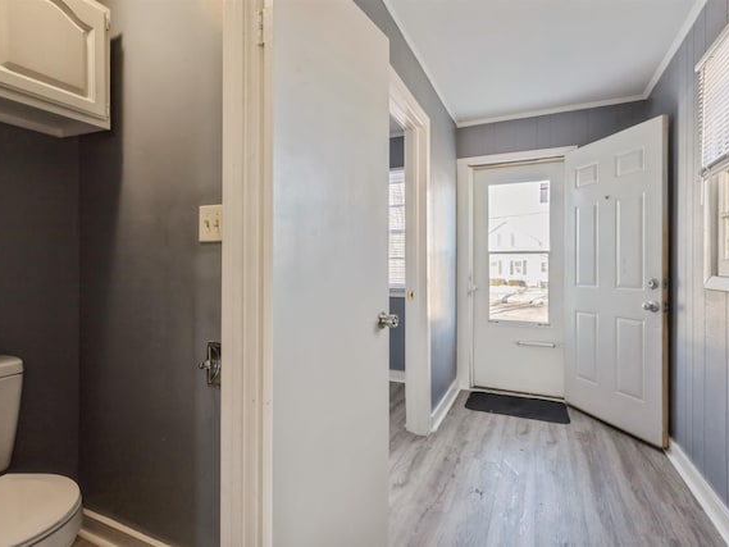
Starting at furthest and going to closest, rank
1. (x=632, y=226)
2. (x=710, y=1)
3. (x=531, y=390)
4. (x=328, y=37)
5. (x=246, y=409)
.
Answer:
(x=531, y=390), (x=632, y=226), (x=710, y=1), (x=328, y=37), (x=246, y=409)

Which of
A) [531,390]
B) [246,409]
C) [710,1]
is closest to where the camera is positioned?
[246,409]

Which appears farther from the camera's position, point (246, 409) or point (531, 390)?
point (531, 390)

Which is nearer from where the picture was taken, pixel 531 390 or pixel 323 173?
pixel 323 173

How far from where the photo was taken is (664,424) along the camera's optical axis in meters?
2.19

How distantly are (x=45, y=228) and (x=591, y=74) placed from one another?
3.13m

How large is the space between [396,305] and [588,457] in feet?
6.58

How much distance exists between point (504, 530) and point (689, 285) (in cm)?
162

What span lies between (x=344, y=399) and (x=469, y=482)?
46.2 inches

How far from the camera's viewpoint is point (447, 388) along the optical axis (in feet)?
9.72

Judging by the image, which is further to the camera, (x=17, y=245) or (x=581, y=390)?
(x=581, y=390)

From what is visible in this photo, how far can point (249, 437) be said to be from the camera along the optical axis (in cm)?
90

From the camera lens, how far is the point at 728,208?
5.34 feet

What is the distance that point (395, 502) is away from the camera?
176cm

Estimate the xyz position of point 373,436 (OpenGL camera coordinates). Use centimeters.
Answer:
(3, -59, -134)

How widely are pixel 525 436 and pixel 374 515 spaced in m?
1.48

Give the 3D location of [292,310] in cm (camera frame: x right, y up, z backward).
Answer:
(-18, -9, -94)

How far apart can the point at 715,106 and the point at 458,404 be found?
94.3 inches

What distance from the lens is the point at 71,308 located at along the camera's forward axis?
1.45m

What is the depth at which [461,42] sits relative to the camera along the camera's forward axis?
213cm

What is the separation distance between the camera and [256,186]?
892 millimetres

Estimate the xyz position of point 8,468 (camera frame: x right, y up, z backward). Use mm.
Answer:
(-1260, -690, -1346)

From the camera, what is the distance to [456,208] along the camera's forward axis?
10.7 ft
